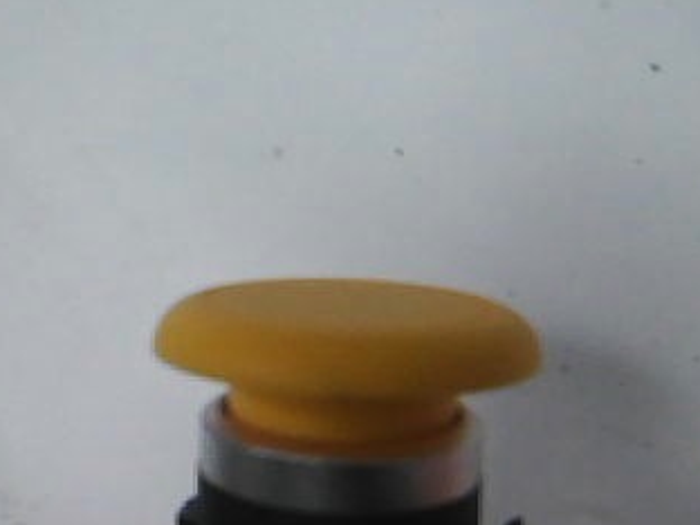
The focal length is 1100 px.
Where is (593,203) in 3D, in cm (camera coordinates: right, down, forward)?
(4.1, -1.0, 19.1)

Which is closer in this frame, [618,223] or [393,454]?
[393,454]

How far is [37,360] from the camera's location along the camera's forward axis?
0.675ft

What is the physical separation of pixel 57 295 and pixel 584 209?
0.097 metres

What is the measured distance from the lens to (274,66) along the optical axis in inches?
7.86

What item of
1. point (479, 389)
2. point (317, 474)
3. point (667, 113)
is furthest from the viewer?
point (667, 113)

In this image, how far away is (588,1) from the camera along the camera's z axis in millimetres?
192

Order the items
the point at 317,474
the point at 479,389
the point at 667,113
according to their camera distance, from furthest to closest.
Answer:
1. the point at 667,113
2. the point at 479,389
3. the point at 317,474

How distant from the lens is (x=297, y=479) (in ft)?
0.327

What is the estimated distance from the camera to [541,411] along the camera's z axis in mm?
192

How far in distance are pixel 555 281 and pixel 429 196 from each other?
0.086ft

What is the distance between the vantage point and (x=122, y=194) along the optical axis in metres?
0.204

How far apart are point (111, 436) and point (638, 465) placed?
95mm

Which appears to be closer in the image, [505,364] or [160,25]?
[505,364]

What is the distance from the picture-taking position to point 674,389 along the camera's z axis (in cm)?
18.9

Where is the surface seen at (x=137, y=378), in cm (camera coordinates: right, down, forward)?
(-3.9, 2.1, 20.3)

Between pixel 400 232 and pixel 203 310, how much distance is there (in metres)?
0.079

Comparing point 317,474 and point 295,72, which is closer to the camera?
point 317,474

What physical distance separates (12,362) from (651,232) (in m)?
0.118

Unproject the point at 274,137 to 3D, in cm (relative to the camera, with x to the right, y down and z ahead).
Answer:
(-1.4, -2.2, 19.9)

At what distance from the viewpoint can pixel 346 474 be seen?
9.9 cm

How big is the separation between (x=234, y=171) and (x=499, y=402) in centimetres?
6.3

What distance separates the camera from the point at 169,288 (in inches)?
7.92
